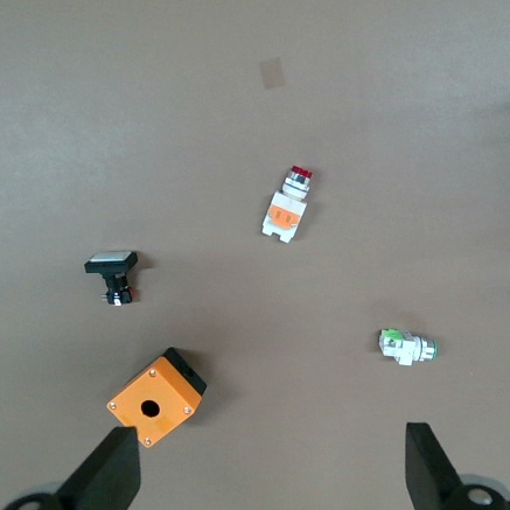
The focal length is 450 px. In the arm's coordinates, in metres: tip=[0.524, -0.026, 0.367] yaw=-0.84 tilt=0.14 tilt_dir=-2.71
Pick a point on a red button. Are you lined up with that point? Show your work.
Red button: at (287, 207)
Where the gripper would land: (307, 247)
Error right in the picture ≈ -0.020 m
Error up in the picture ≈ 0.050 m
Picture right, in the arm's axes = (cos(yaw), sin(yaw)) = (cos(-0.84), sin(-0.84)) = (0.667, -0.745)
Picture up, in the arm's axes = (-sin(yaw), cos(yaw)) = (0.745, 0.667)
Move = error right × picture right + error up × picture up = -0.020 × (0.667, -0.745) + 0.050 × (0.745, 0.667) = (0.024, 0.048) m
Target = tip + move = (0.524, -0.026) + (0.024, 0.048) = (0.548, 0.022) m
Distance to move = √(0.024² + 0.048²) = 0.054 m
Lined up (within 0.02 m)? 0.054 ≥ 0.02, so no
